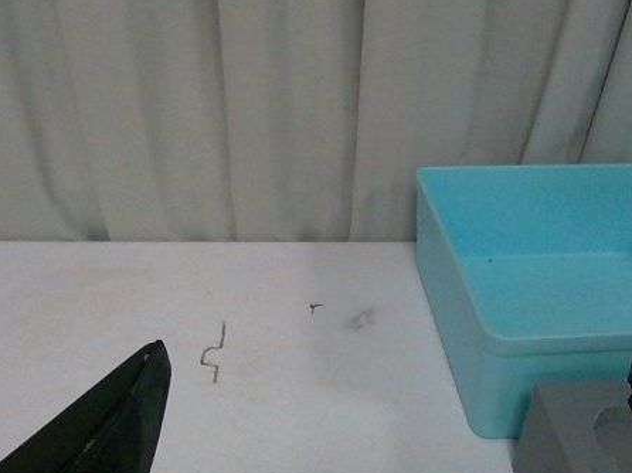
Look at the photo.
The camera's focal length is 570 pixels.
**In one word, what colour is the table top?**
White

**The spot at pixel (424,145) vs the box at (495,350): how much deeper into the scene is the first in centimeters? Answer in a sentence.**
My estimate is 19.5 cm.

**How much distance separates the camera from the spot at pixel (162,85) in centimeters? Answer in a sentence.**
The depth is 50.8 cm.

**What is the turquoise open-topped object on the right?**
A plastic bin

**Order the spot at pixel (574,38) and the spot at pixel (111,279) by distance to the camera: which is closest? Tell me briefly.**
Closer: the spot at pixel (574,38)

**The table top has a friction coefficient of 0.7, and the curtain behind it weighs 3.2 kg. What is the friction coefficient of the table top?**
The table top's friction coefficient is 0.7.

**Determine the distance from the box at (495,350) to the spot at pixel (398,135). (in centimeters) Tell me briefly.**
Around 25.0 cm.

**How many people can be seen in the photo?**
There are no people in view.

